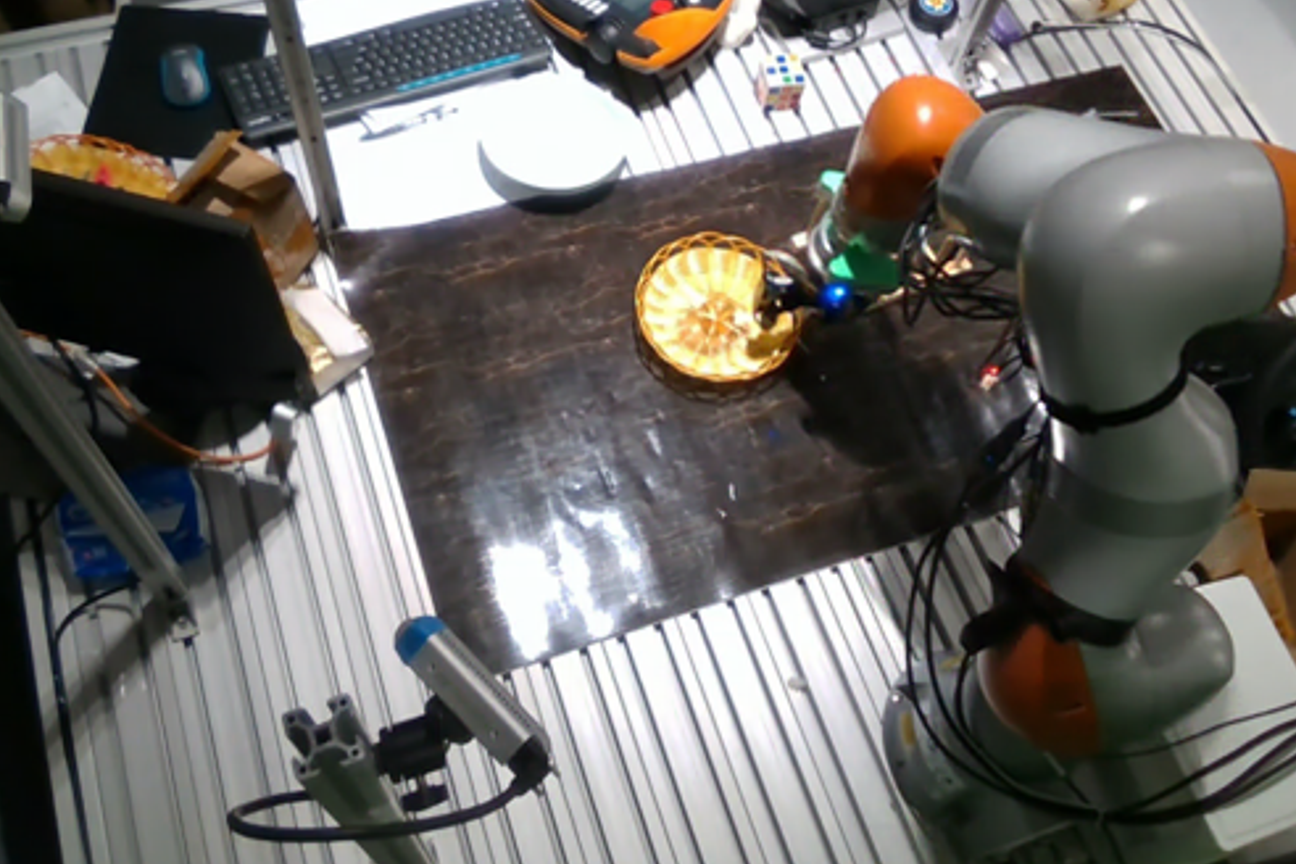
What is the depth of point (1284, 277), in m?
0.797
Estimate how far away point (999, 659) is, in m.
0.974
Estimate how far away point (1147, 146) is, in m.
0.900
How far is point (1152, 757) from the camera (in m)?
0.983
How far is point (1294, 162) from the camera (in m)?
0.805
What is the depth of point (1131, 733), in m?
0.959
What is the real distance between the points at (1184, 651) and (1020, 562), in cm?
15.3
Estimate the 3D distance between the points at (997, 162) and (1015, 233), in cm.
6.0
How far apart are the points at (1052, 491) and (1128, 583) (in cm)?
8.9
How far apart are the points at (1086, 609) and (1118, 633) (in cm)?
3.1
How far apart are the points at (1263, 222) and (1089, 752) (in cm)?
44.7
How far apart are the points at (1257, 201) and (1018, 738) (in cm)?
46.4
